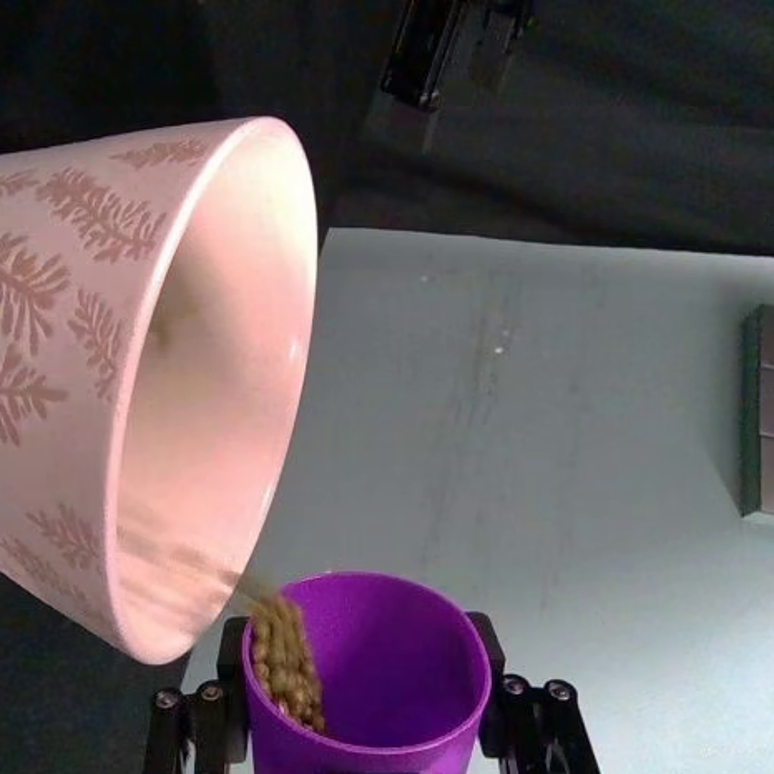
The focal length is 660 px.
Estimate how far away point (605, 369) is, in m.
0.795
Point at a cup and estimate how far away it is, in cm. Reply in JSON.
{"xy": [77, 319], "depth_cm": 10.5}
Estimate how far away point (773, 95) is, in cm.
68.3
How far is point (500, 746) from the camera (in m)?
0.135
